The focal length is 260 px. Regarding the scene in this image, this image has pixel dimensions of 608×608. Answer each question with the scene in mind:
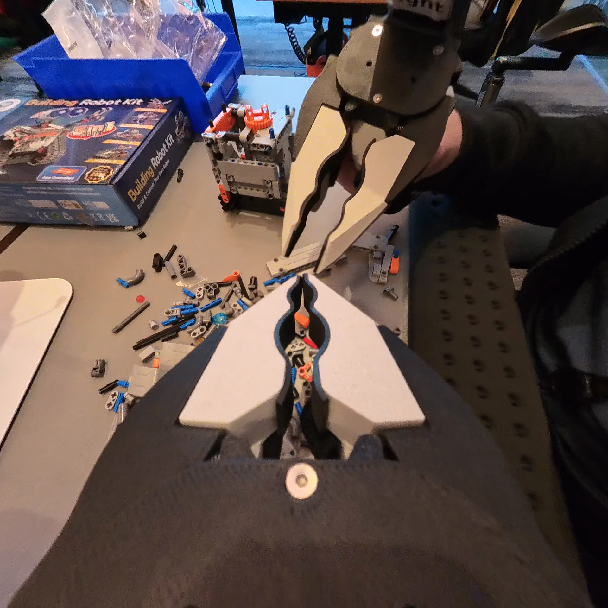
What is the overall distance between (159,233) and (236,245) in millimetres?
107

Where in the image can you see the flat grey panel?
[293,260]

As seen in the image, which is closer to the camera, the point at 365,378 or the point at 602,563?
the point at 365,378

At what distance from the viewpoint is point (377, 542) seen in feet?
0.137

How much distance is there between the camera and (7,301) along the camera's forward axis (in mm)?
281

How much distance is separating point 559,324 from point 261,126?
34.5 cm

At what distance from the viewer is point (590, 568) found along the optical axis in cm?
16.3

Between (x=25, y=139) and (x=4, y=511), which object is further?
(x=25, y=139)

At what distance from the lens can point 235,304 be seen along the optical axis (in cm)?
27.0

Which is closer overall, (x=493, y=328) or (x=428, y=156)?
(x=428, y=156)

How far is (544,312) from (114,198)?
48.4 centimetres

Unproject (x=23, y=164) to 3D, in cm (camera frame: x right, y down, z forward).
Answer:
(-34.5, -17.2, 31.4)

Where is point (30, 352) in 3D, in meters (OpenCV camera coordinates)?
(-0.268, 0.048, 0.250)

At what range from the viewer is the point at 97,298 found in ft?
0.929

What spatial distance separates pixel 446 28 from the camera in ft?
0.497

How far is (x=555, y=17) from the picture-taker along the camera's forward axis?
1.333 ft

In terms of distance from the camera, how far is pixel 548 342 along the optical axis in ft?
0.780

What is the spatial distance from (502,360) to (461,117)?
208 mm
